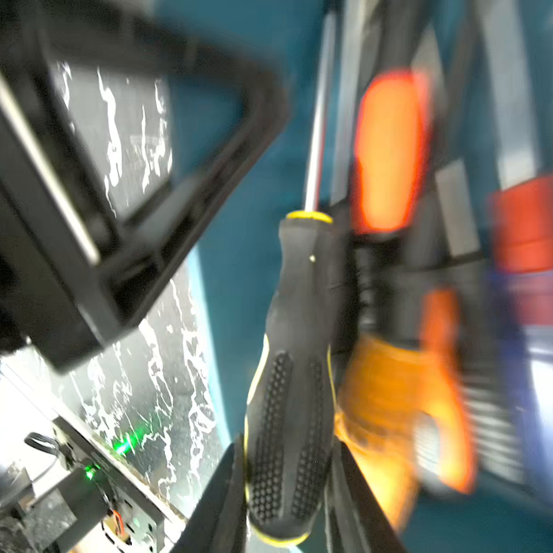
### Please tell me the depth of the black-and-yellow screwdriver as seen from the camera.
8.5cm

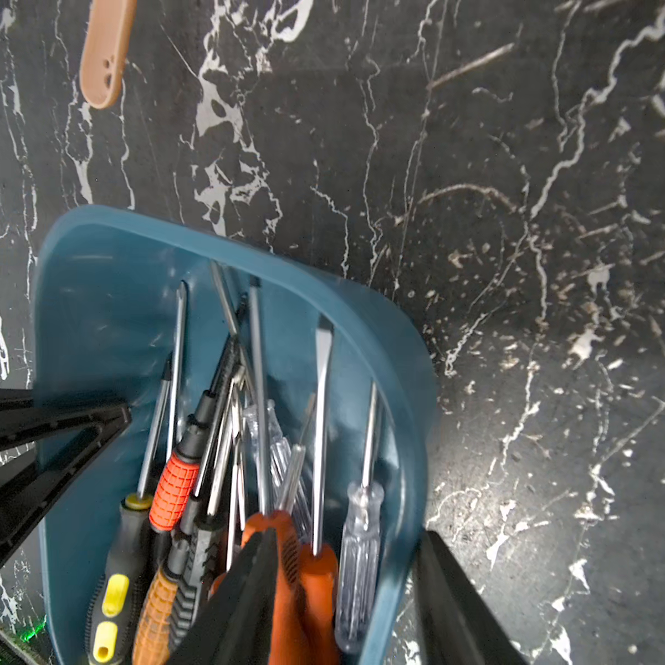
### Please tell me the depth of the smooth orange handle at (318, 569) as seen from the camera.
15.2cm

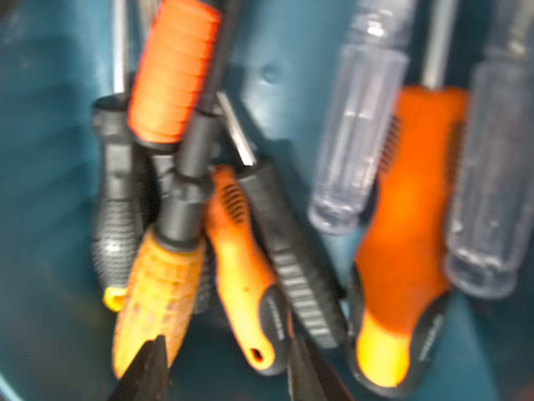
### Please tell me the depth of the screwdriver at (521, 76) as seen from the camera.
7.8cm

